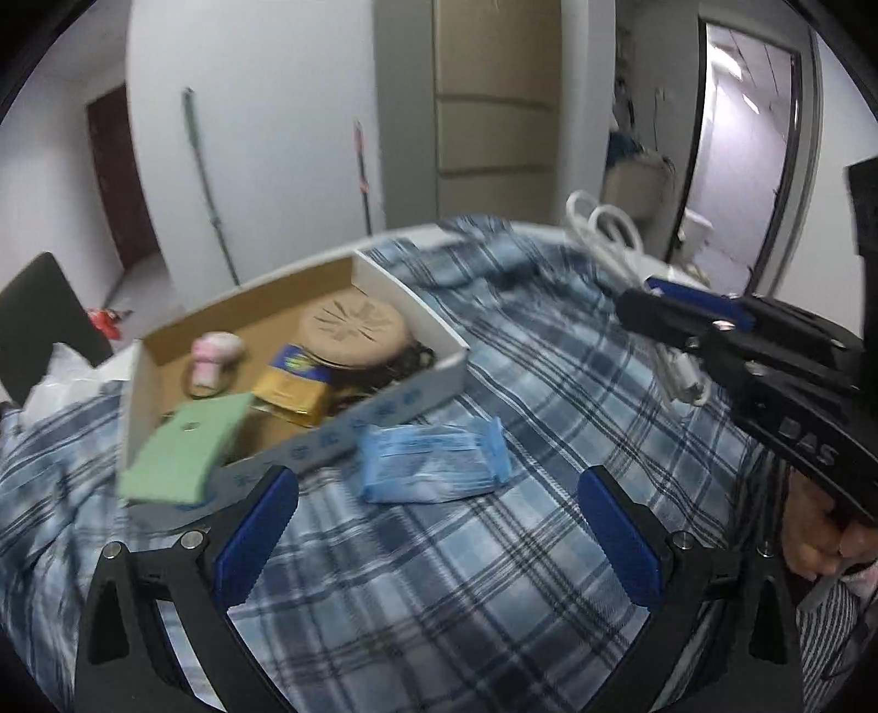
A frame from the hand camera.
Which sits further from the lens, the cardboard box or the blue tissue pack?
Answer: Of the blue tissue pack and the cardboard box, the one with the larger depth is the cardboard box.
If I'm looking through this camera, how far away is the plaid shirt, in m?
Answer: Judging by eye, the plaid shirt is 0.136 m from the camera.
